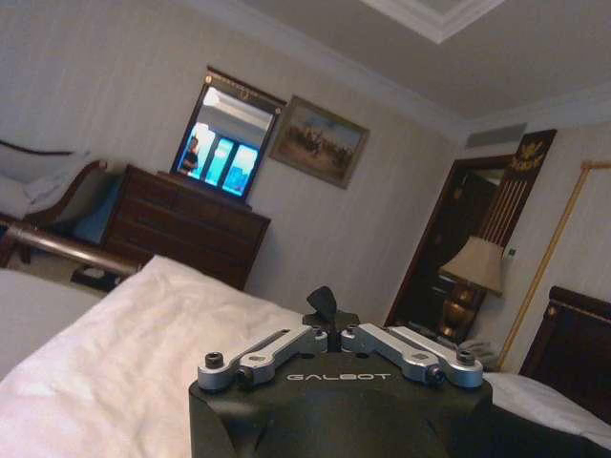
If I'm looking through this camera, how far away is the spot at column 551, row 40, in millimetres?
2239
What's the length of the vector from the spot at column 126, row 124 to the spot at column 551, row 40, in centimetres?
315.5
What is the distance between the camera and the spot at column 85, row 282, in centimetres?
252.2
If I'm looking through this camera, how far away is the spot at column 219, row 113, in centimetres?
330.6
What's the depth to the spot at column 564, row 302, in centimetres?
205.8
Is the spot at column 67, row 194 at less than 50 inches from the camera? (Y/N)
N
